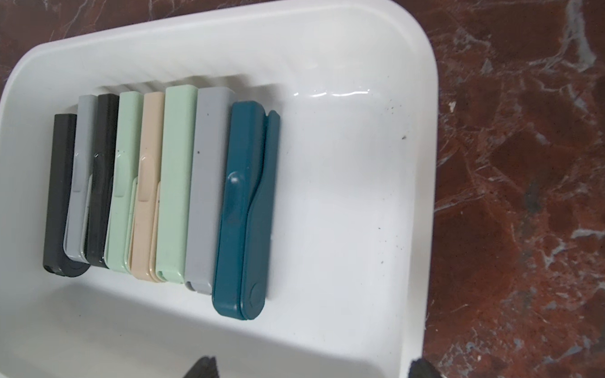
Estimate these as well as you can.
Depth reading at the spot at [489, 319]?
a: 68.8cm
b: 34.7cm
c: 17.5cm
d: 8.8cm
c: 17.5cm
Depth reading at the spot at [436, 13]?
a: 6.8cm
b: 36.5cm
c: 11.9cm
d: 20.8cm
d: 20.8cm
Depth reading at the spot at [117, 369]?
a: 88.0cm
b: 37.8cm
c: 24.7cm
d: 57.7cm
c: 24.7cm
